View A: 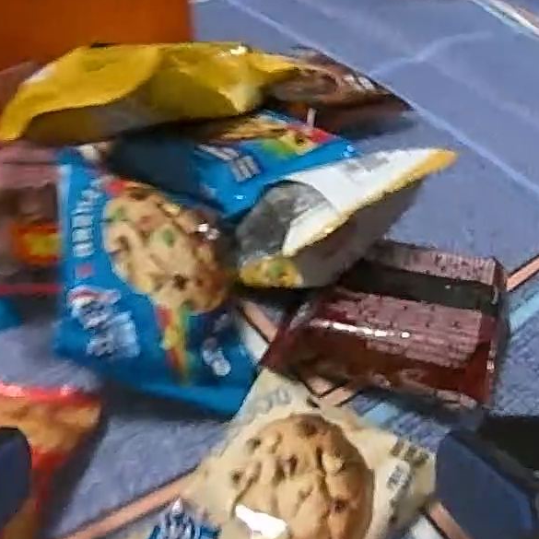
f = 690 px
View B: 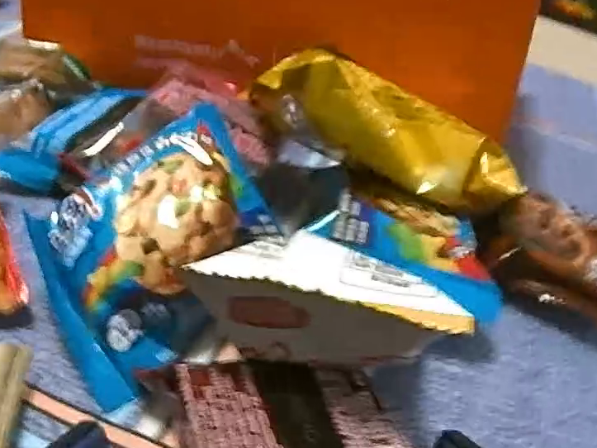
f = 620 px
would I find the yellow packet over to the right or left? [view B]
Right.
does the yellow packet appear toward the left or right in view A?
Left.
